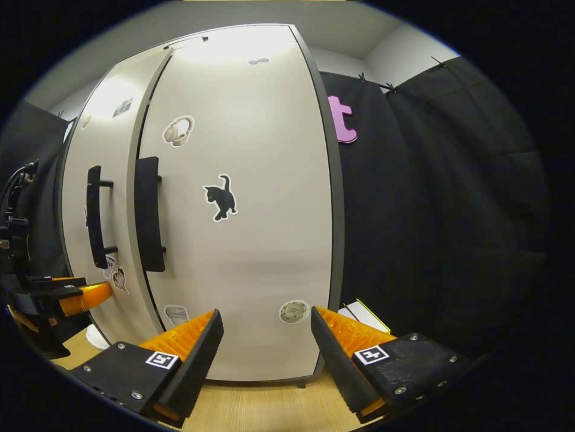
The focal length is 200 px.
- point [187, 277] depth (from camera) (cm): 20.6
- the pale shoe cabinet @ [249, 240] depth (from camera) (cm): 21.6
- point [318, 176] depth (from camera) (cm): 22.8
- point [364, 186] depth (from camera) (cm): 71.0
